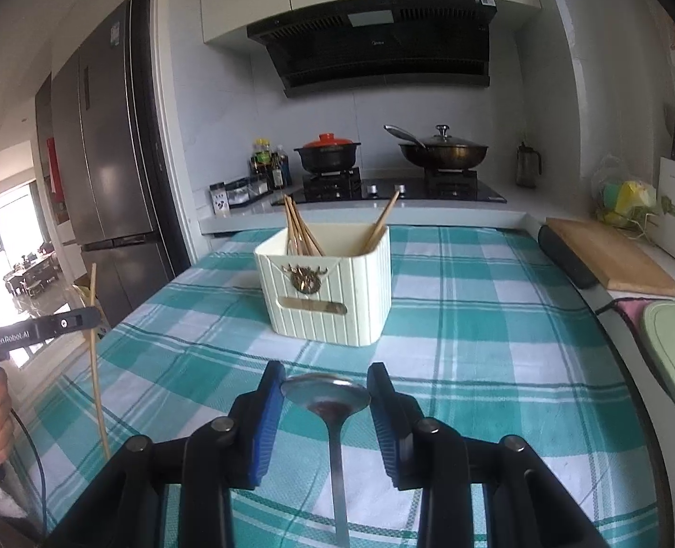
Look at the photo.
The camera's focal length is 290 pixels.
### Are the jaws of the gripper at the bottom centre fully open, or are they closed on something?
Closed on an object

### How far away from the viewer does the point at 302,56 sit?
Roughly 37.3 inches.

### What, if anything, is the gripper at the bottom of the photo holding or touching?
The gripper is holding a silver metal spoon between its jaws.

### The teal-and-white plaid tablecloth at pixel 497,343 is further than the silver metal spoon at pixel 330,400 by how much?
Roughly 8.6 inches.

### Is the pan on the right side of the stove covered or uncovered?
Covered with a lid

